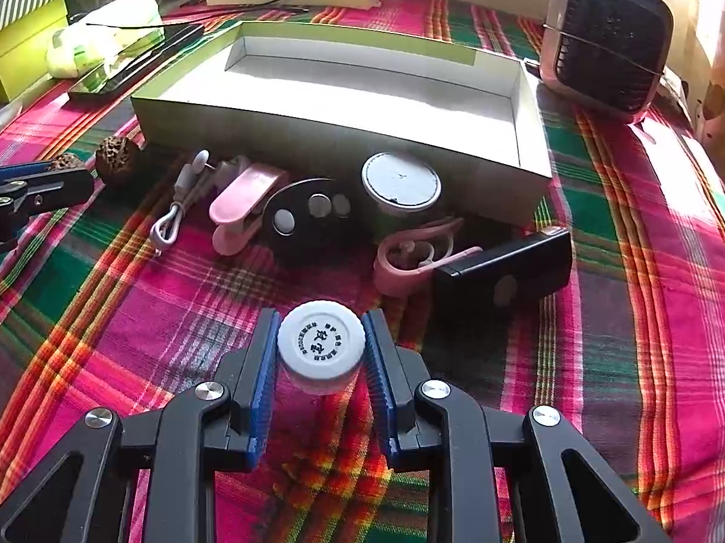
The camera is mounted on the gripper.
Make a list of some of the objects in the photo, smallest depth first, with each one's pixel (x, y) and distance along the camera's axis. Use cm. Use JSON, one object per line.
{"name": "pink clip", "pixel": [414, 247], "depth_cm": 14.9}
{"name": "pink clip", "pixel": [236, 212], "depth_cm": 15.3}
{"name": "black oval device", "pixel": [305, 220], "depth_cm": 15.8}
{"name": "green open box", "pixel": [312, 99], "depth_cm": 25.2}

